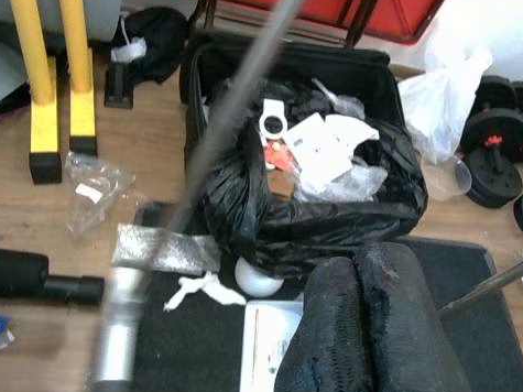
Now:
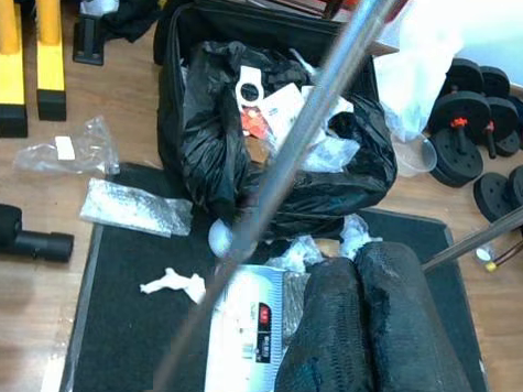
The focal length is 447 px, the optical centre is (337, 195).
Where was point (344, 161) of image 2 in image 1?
[372, 189]
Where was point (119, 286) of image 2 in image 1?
[148, 328]
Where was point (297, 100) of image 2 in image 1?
[322, 130]
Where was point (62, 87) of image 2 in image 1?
[93, 132]
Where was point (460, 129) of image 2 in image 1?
[495, 148]
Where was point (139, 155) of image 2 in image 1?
[167, 194]
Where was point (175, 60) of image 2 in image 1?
[197, 98]
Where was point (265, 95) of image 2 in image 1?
[289, 126]
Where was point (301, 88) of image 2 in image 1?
[325, 117]
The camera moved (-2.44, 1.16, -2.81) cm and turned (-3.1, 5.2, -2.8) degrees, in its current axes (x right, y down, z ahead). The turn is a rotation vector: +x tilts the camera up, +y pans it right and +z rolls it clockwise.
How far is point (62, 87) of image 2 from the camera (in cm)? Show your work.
Same point in image 1: (93, 132)
Lens distortion: small
Without the rotation = (93, 132) rotated by (3.1, -5.2, 2.8) degrees = (39, 89)
Disparity in x = 39 - 62 = -23 px
Pixels from centre = 39 - 337 = -298 px
Depth = (focal length * move right - pixels from centre * move ahead) / disparity = (447 * (-2.44) - (-298) * (-2.81)) / (-23) = (-1090.68 - 837.38) / (-23) = -1928.06 / (-23) = 83.8 cm
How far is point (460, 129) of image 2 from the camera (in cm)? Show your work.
Same point in image 1: (495, 148)
Lens distortion: small
Without the rotation = (495, 148) rotated by (3.1, -5.2, 2.8) degrees = (454, 132)
Disparity in x = 454 - 460 = -6 px, too small to triangulate
Estimated depth: about 136.1 cm
